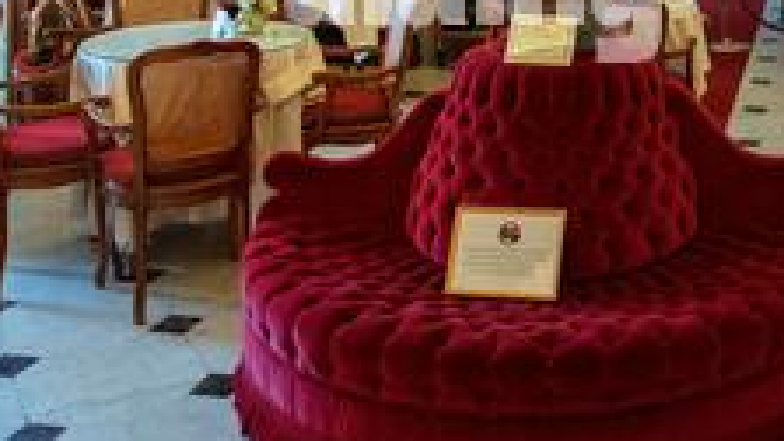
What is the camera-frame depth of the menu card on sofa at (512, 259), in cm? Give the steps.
Edges: (448, 253), (563, 253)
Real span parallel to the image plane ≈ 31.4 cm
Span in the image = 563 - 448 = 115 px
Focal length ≈ 1500 px
Distance from the camera = focal length × real span / span in the image = 1500 × 31.4 / 115 = 409.6 cm
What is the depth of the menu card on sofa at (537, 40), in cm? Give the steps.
Edges: (505, 40), (577, 40)
Real span parallel to the image plane ≈ 20.3 cm
Span in the image = 577 - 505 = 72 px
Distance from the camera = focal length × real span / span in the image = 1500 × 20.3 / 72 = 422.9 cm
